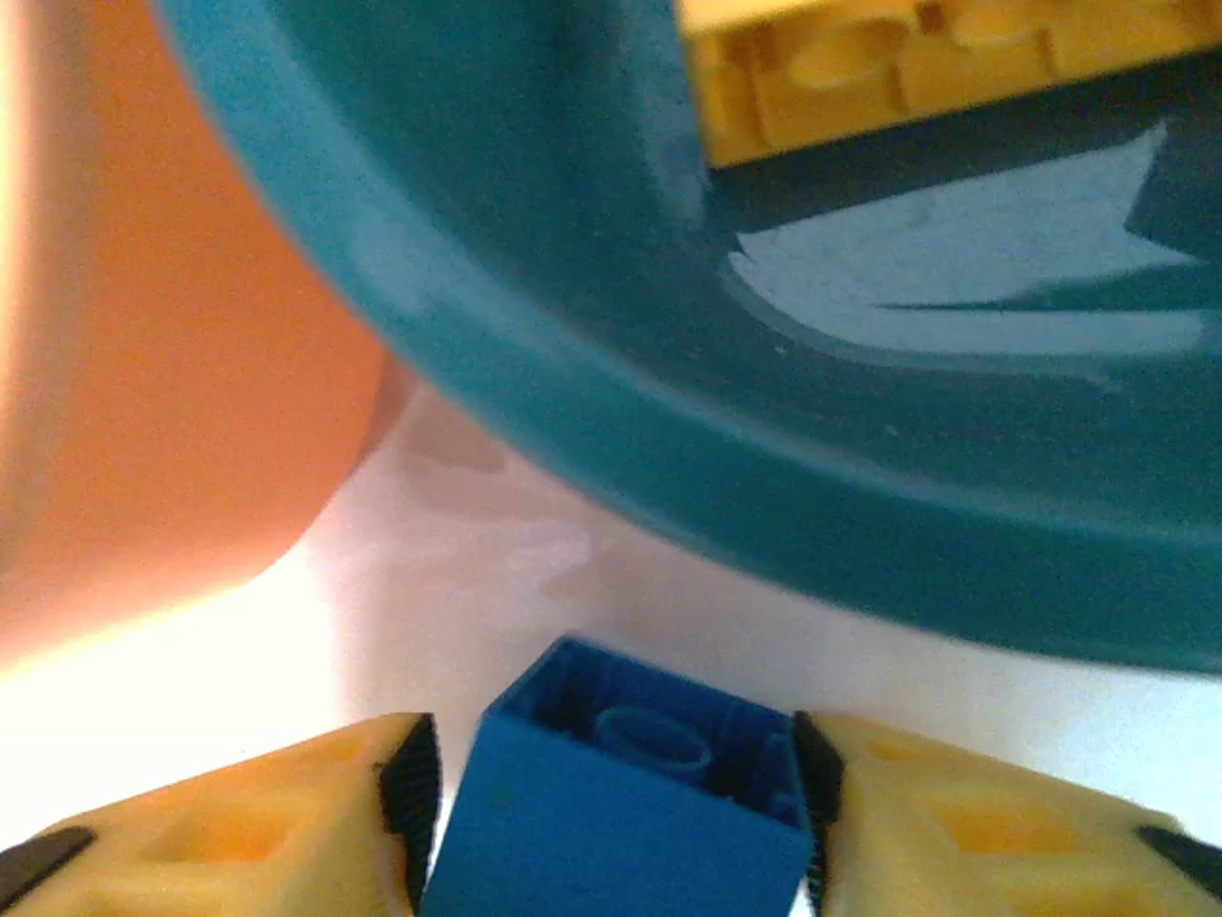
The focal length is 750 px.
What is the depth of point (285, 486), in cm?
8.1
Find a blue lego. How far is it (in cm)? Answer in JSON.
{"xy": [631, 788], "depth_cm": 6.8}
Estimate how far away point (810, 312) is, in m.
0.092
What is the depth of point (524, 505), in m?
0.102
